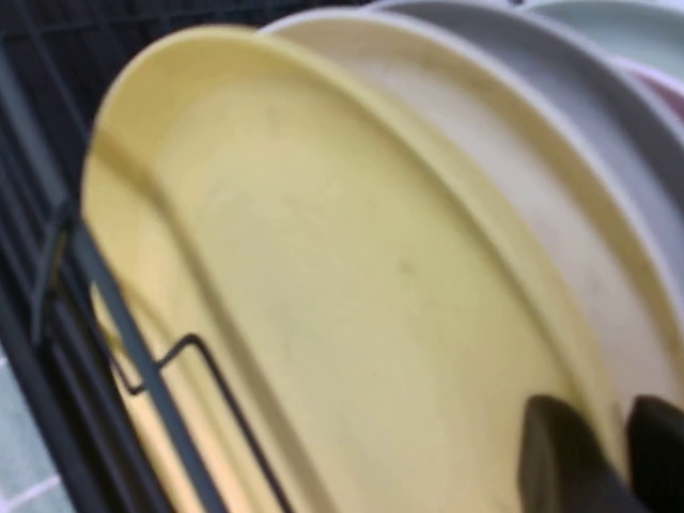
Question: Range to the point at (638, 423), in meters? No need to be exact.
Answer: 0.11

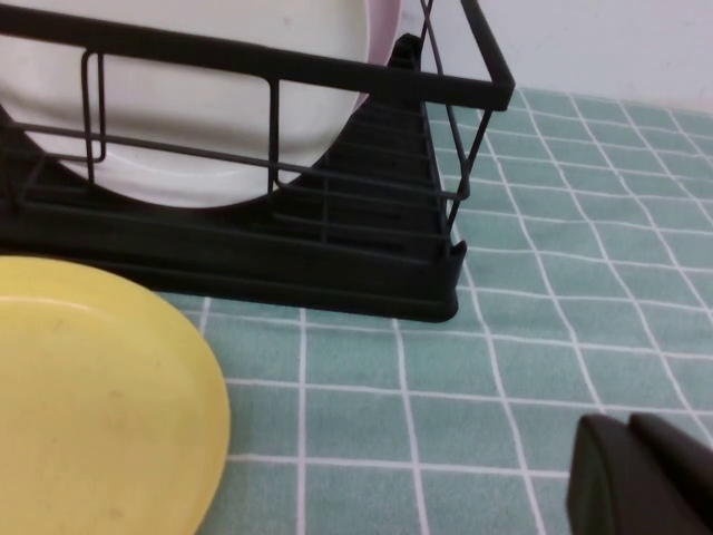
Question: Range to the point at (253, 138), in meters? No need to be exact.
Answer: 0.36

